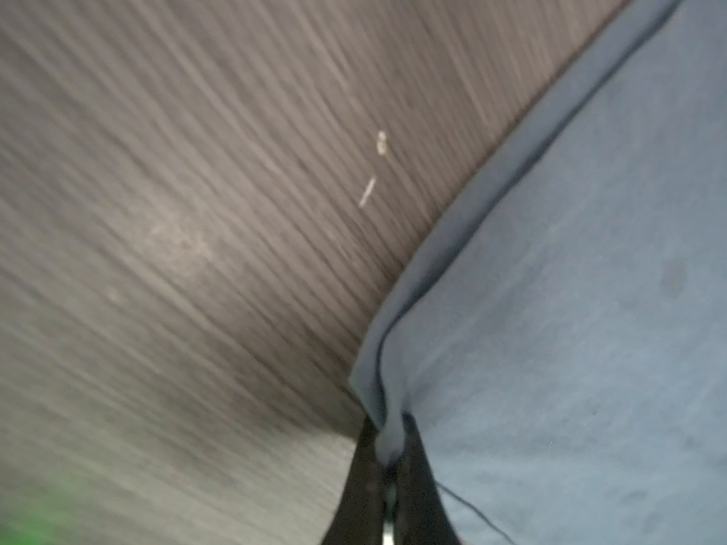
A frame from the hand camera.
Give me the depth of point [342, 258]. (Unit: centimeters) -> 7.7
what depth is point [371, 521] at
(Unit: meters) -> 0.060
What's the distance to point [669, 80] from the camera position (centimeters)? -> 7.2
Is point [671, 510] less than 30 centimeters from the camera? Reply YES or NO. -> YES
